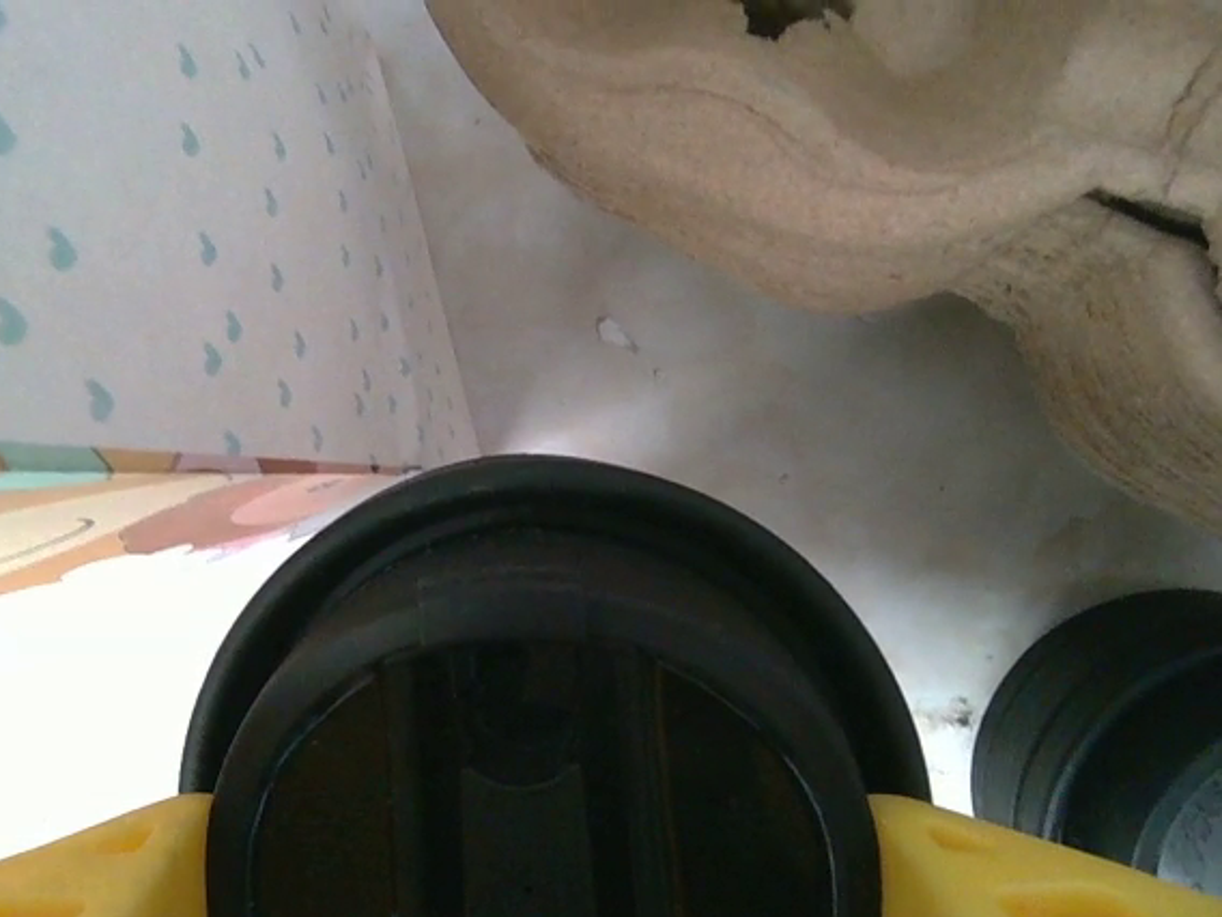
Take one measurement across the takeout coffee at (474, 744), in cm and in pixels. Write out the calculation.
Physical span: about 8.2 cm
Endpoints: (188, 744), (917, 744)
Span in pixels = 917 - 188 = 729 px
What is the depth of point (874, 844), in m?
0.08
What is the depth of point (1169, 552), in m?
0.19
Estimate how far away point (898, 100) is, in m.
0.12
